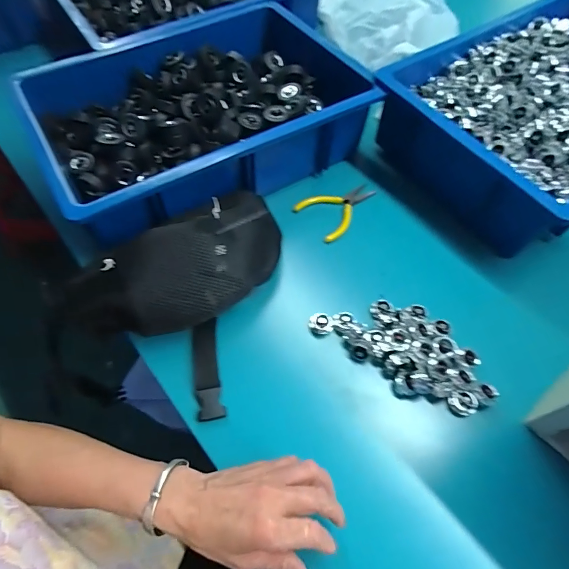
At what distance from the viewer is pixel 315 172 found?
1.915 feet

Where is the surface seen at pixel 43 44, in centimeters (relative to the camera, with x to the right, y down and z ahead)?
(-42.8, -42.4, 66.2)

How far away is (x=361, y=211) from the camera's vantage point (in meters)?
0.580

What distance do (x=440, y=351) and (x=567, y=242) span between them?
269 mm

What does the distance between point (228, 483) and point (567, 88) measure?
0.653 meters

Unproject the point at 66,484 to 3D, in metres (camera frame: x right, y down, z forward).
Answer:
(-0.183, 0.167, 0.304)

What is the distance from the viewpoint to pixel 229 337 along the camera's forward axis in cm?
43.7

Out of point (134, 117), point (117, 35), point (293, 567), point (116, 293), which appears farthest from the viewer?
point (117, 35)

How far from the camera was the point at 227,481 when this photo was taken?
12.34 inches

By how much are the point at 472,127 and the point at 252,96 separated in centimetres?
32.9

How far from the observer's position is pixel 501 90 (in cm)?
56.9

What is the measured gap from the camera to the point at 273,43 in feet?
2.088

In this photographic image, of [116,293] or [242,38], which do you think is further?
[242,38]

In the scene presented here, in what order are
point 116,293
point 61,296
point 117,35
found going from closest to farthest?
point 116,293 → point 61,296 → point 117,35

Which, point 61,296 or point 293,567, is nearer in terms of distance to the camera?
point 293,567

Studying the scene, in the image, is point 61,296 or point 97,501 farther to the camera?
point 61,296

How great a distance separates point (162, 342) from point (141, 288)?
0.069m

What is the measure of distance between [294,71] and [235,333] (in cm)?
41.8

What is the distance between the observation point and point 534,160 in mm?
518

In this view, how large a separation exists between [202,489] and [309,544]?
9.4cm

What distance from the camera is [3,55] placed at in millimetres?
716

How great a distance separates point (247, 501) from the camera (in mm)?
296

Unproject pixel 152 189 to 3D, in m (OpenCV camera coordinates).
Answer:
(-0.148, -0.105, 0.416)
